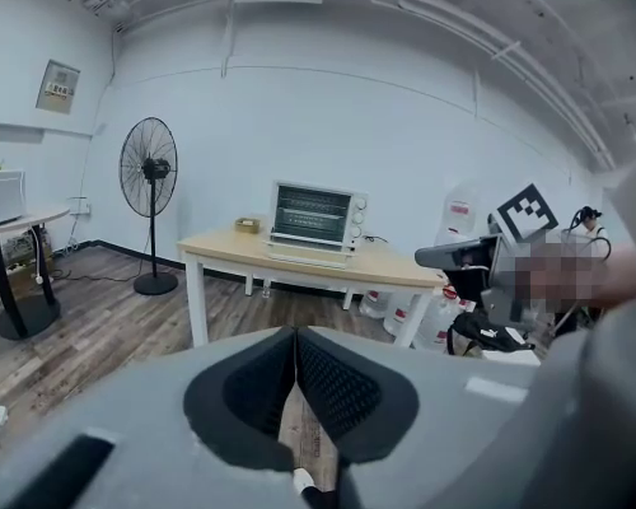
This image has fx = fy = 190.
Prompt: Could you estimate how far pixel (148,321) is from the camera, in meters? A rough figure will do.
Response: 1.05 m.

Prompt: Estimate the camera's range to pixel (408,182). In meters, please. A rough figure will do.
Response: 1.65 m.

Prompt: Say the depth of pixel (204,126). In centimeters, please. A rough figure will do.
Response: 138 cm.

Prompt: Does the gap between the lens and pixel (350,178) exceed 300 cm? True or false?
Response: False.

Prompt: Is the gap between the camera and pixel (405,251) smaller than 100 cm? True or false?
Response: False.

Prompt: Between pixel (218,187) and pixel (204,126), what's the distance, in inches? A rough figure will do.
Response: 25 in.

